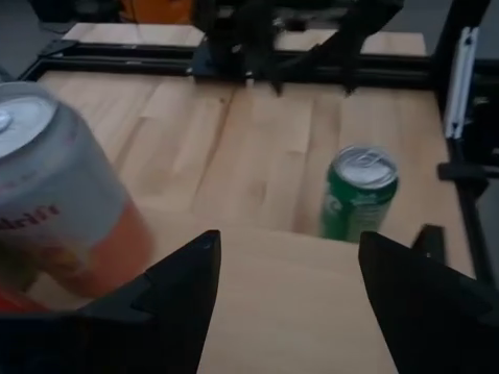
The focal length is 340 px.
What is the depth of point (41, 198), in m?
0.142
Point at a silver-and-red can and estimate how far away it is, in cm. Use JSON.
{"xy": [20, 198], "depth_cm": 13.7}
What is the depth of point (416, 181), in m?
0.440
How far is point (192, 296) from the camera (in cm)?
7.5
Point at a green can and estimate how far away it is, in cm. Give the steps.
Position in the image: (359, 192)
Endpoints: (326, 189), (391, 200)
Apparent size = √((391 - 326)² + (200 - 189)²) = 66 px
Physical size ≈ 5.8 cm
Distance = focal length · physical size / apparent size = 340 · 5.8 / 66 = 29.9 cm
